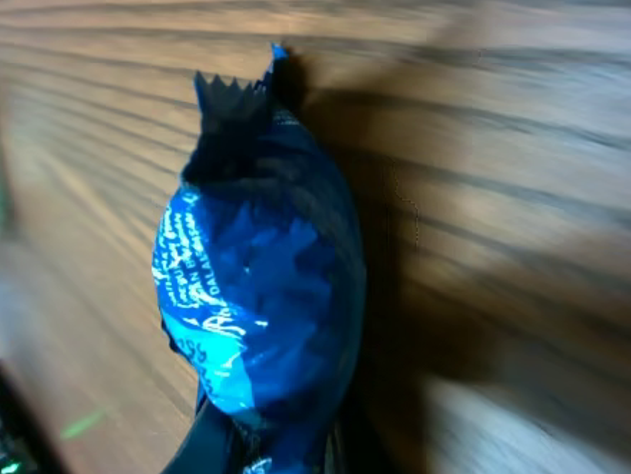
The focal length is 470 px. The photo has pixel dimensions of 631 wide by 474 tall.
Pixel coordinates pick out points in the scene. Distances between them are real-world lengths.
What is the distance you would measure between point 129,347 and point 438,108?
18.5 cm

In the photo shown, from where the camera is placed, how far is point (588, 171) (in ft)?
0.215

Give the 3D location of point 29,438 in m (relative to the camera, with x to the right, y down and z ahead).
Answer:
(-0.297, 0.209, 0.463)

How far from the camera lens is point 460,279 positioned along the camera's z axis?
0.278 feet

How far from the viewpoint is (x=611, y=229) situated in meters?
0.066

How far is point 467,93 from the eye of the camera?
0.237 feet

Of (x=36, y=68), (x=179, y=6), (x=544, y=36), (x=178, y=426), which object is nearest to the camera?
(x=544, y=36)

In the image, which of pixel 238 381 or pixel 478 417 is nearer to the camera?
pixel 238 381

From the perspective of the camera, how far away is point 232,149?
0.074 meters

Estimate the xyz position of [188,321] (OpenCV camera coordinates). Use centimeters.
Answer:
(-1.9, 1.3, 6.9)

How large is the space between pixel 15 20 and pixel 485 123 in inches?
7.42

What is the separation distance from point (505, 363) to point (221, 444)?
0.169 ft

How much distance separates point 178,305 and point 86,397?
0.280 meters

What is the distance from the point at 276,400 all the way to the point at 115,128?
117mm

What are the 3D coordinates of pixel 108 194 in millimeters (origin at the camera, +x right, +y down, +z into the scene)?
(-78, -16, 169)

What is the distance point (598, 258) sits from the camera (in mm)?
69

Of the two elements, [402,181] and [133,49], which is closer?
[402,181]

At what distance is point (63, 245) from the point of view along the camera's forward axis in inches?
8.85

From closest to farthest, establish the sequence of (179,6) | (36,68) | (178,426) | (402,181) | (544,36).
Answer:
(544,36) → (402,181) → (179,6) → (36,68) → (178,426)

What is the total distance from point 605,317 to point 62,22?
6.72 inches

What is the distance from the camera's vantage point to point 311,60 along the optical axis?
0.089 metres

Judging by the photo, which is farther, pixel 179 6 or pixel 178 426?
pixel 178 426

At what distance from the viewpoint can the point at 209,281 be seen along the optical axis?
6.6cm
